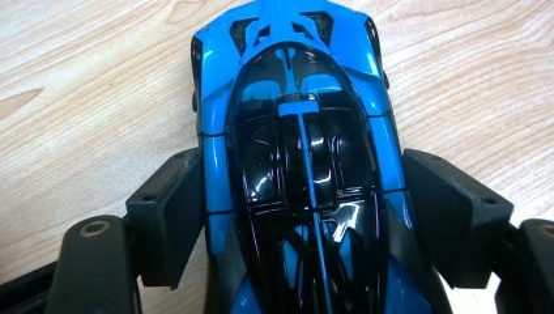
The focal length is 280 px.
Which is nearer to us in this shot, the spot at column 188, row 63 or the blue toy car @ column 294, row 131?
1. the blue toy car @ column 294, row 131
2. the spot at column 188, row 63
1
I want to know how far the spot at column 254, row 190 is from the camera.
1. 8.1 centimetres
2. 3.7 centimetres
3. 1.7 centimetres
1
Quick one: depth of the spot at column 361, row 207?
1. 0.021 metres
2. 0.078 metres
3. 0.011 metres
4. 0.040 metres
2
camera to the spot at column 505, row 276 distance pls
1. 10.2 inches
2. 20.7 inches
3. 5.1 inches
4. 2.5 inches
4
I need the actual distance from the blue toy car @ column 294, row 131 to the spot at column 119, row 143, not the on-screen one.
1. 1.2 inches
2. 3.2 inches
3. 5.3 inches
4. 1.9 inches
2
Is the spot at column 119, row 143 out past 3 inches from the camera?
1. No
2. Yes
2
